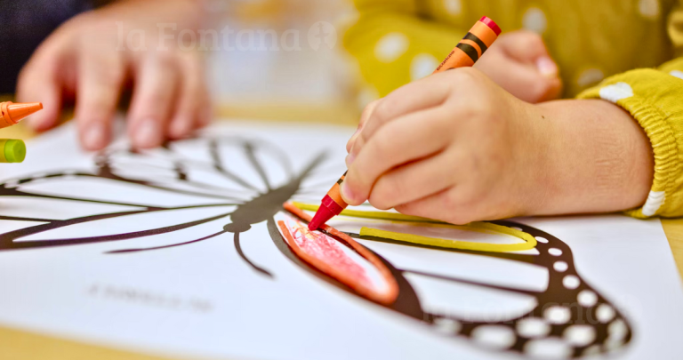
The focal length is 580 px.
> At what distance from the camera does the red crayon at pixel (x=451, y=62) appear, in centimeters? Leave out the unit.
18.5
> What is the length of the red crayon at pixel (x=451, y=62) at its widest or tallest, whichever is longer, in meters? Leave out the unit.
0.088
